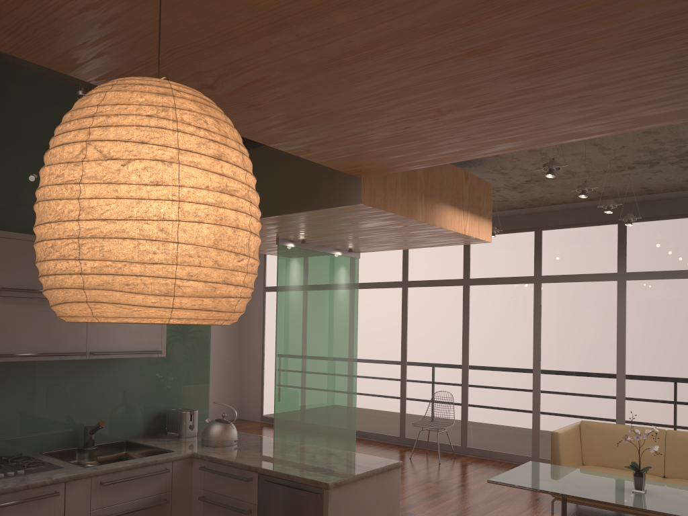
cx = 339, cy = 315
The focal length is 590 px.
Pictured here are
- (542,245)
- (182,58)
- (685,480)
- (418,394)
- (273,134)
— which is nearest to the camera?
(182,58)

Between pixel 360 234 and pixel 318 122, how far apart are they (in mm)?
2450

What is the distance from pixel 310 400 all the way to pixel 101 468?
110 inches

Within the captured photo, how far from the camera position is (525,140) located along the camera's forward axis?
10.5 feet

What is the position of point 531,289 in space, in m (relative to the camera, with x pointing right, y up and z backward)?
(2.53, 0.35, -7.82)

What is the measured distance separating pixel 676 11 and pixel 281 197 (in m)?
3.07

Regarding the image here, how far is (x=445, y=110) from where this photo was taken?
2792 mm

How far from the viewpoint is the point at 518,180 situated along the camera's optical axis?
643cm

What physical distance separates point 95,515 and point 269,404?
287 inches

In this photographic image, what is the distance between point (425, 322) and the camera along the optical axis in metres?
8.80

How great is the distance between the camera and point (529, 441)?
306 inches

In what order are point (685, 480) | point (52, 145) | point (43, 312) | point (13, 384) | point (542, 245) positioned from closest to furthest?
point (52, 145) → point (43, 312) → point (13, 384) → point (685, 480) → point (542, 245)

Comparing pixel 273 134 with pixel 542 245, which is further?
pixel 542 245

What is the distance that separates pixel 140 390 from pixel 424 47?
335cm

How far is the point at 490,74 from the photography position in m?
2.39

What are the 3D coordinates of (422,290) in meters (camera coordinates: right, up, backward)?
(1.24, 0.37, -8.84)

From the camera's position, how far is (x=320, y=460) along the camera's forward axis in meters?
3.84

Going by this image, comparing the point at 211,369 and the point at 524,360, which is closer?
the point at 524,360

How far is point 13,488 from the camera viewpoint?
3.11m

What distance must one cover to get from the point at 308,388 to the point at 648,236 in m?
4.38

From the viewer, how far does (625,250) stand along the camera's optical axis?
7111 millimetres

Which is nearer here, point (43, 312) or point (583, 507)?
point (43, 312)

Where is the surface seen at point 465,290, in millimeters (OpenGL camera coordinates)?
(1788, 354, -8398)
